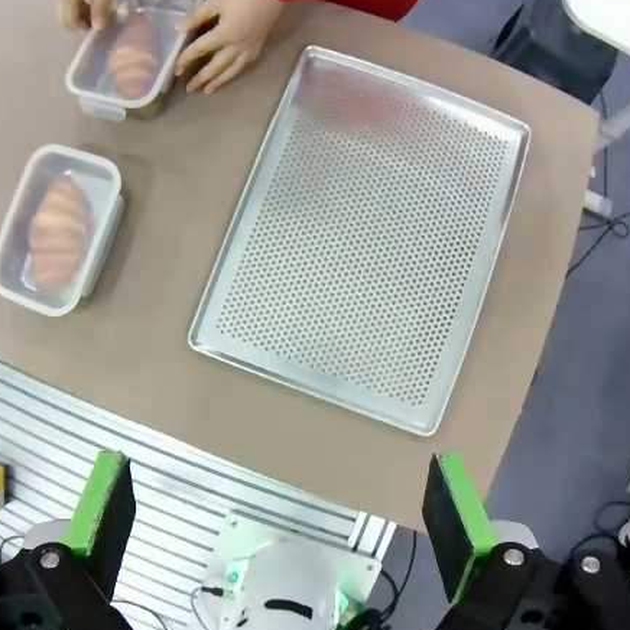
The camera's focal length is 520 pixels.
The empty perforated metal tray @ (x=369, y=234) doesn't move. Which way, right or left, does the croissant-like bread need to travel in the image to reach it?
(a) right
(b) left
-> a
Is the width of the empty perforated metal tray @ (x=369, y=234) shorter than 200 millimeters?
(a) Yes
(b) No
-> b
